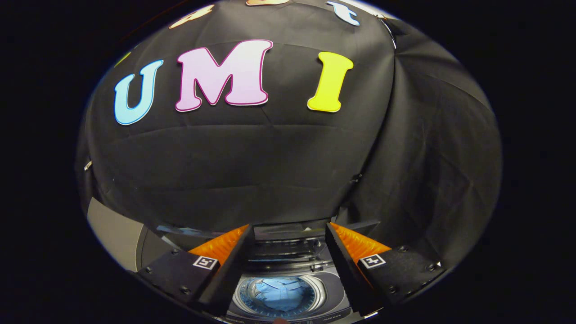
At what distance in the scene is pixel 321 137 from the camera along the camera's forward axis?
60.8cm

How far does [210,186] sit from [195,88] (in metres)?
0.499

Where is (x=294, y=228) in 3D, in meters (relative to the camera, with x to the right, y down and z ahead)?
(0.031, 0.582, 1.139)

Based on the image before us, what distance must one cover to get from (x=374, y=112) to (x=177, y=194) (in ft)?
3.607

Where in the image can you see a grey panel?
(112, 234)

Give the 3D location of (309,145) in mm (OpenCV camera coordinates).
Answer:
(81, -110, 621)

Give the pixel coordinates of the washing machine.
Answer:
(288,292)

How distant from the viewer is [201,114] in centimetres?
43.3

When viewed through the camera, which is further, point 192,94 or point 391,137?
point 391,137

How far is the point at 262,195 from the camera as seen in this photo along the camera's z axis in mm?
735

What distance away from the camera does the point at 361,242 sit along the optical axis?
0.327ft

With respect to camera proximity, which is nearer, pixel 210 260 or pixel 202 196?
pixel 210 260

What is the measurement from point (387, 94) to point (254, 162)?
0.741m

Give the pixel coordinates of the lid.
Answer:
[295, 249]

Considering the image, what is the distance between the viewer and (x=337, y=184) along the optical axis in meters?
0.811

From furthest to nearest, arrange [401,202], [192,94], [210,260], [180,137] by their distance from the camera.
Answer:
[401,202] → [180,137] → [192,94] → [210,260]

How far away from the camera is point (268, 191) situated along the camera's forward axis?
72.4 cm

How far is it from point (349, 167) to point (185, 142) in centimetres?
79.6

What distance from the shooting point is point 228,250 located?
0.297 ft

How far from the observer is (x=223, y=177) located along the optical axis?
61.6 centimetres
